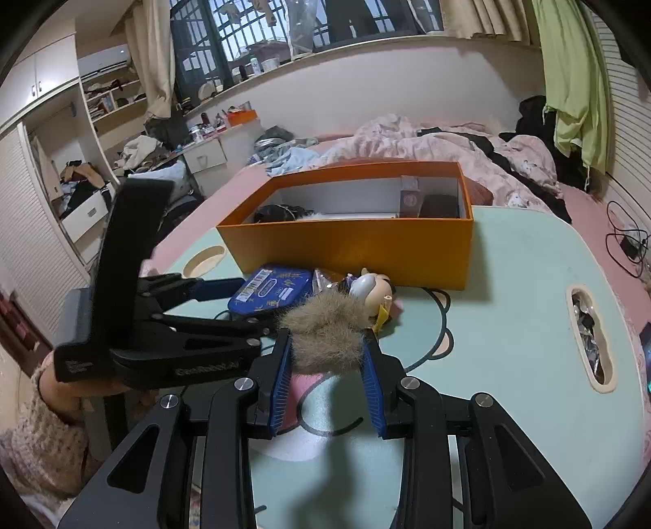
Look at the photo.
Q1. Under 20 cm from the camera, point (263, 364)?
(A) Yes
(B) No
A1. A

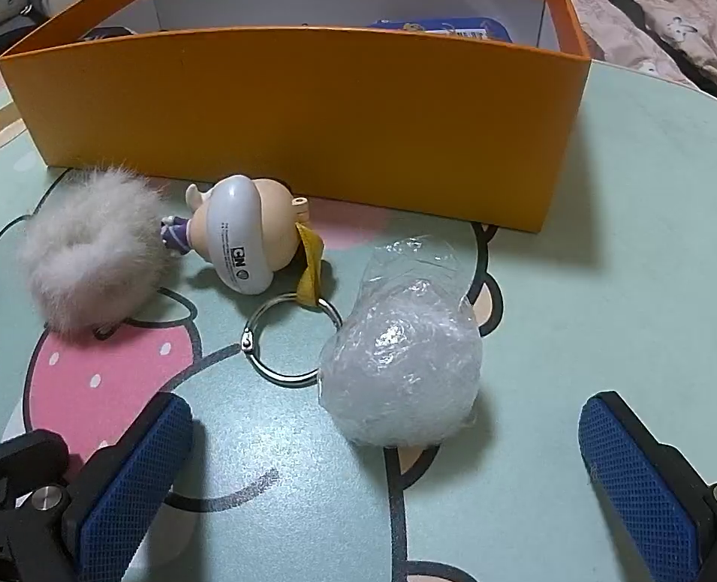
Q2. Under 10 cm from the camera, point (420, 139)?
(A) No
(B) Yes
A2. A

